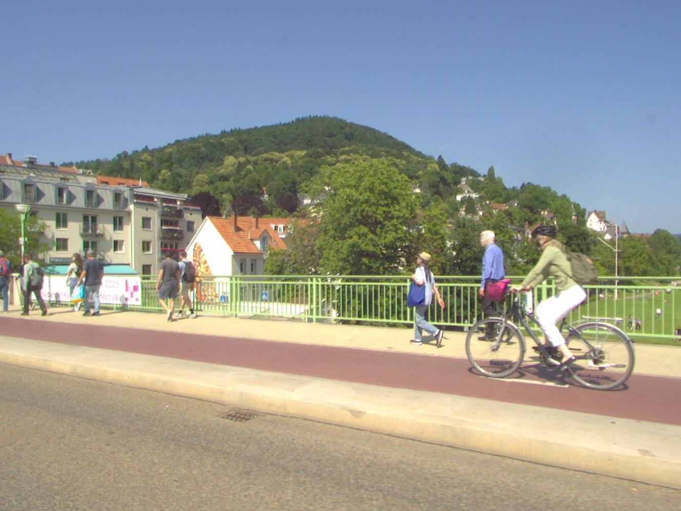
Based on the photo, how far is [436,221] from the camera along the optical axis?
1576 inches

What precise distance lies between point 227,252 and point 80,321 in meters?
43.2

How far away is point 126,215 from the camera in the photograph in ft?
195

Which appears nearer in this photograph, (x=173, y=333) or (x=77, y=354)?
(x=77, y=354)

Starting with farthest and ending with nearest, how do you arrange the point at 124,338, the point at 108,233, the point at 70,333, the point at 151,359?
the point at 108,233 > the point at 70,333 > the point at 124,338 > the point at 151,359

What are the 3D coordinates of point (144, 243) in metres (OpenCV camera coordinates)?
(-25.37, -1.47, 64.73)

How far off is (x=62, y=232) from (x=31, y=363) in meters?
52.8

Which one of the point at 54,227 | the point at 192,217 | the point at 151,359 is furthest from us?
the point at 192,217

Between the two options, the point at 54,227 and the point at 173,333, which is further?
the point at 54,227

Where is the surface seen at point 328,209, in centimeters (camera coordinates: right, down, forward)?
(-76, -294, 3348)

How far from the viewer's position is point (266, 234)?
200 ft

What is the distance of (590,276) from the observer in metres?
5.41

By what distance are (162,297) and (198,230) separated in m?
46.5

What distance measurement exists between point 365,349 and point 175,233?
60.0 m

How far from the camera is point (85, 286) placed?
13.6 meters

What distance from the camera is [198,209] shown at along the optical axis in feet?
224

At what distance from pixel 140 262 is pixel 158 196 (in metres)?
8.96

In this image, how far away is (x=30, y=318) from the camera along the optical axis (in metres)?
13.0

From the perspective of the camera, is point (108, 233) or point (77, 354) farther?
point (108, 233)

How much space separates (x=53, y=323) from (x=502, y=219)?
161 feet

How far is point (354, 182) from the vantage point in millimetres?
35396

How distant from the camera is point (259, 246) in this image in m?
59.8

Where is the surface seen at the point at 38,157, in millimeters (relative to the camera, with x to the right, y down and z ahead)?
(-41022, -12850, 68046)
